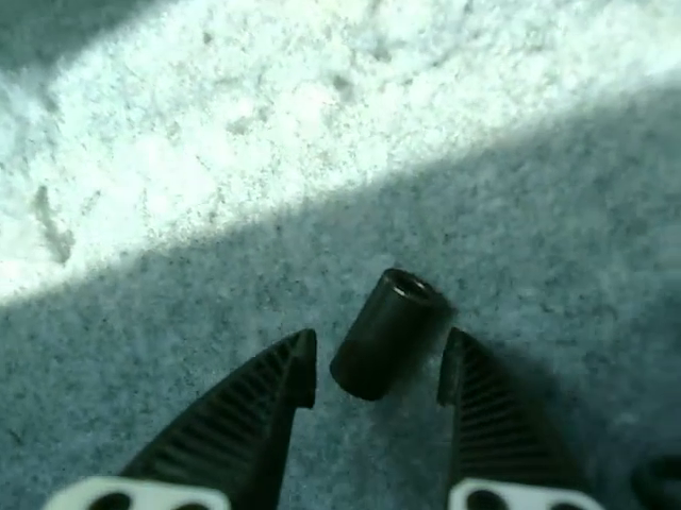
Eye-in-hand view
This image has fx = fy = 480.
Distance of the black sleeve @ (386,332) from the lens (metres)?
0.125

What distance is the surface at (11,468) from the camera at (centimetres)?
22.0

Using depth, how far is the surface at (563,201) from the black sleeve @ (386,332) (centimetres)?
5.5

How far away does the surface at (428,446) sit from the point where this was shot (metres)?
0.146

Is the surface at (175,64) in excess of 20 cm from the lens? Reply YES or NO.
NO

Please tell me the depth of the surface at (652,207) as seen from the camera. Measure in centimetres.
11.2

